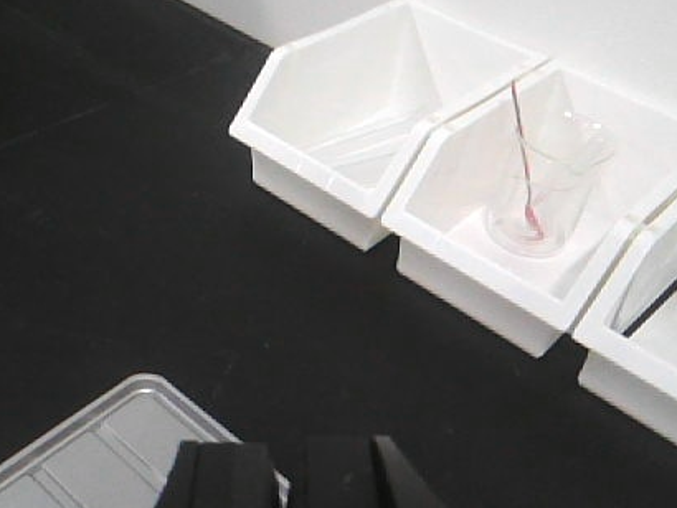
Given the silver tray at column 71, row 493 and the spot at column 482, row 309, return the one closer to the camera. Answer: silver tray at column 71, row 493
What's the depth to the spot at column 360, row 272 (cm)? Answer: 63.8
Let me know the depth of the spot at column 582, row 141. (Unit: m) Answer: 0.648
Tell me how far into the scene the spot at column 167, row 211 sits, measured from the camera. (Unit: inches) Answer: 26.3
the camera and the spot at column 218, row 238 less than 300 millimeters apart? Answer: no
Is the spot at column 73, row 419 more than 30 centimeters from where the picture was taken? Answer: yes
